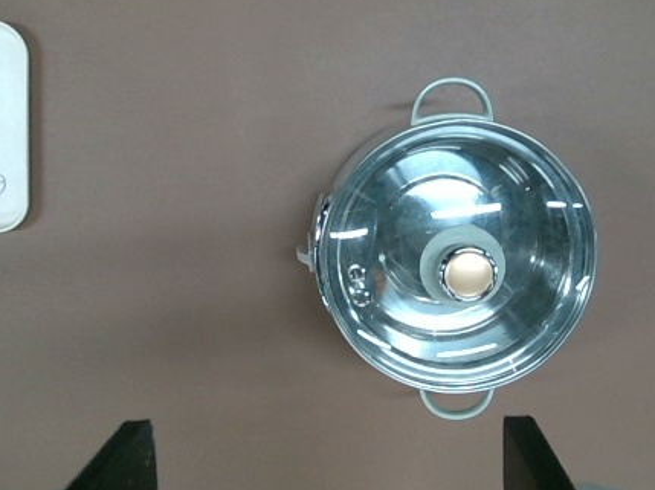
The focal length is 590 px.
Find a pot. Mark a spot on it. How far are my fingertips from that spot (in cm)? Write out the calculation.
Where the fingertips would meet: pixel (329, 428), depth ≈ 16.4 cm
Pot: pixel (451, 249), depth ≈ 46.8 cm
Forward = object depth - fingertip depth = 46.8 - 16.4 = 30.4 cm
Right of the fingertips ≈ 7.6 cm
Down from the fingertips ≈ -3.1 cm
Straight-line distance = √(forward² + right² + down²) = √(30.4² + 7.6² + (-3.1)²) = 31.5 cm
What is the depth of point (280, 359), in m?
0.65
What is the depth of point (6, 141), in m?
0.62
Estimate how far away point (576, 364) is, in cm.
65.9
